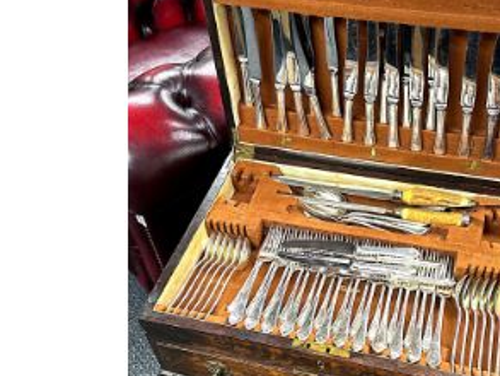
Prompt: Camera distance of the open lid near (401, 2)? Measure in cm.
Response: Approx. 109.5 centimetres

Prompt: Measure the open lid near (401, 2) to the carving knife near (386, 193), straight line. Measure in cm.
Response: Approx. 29.4 centimetres

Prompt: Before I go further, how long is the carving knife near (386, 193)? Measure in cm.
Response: Approx. 30.3 centimetres

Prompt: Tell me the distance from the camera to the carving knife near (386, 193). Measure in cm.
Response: Approx. 126.6 centimetres

